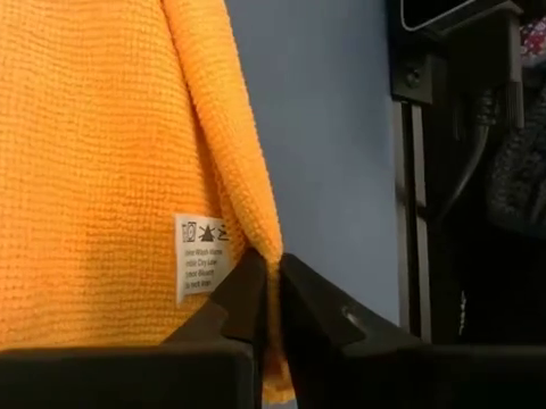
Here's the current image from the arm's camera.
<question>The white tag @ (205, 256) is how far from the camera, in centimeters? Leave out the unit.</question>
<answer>10.5</answer>
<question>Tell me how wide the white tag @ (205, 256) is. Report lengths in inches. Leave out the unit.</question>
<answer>0.6</answer>
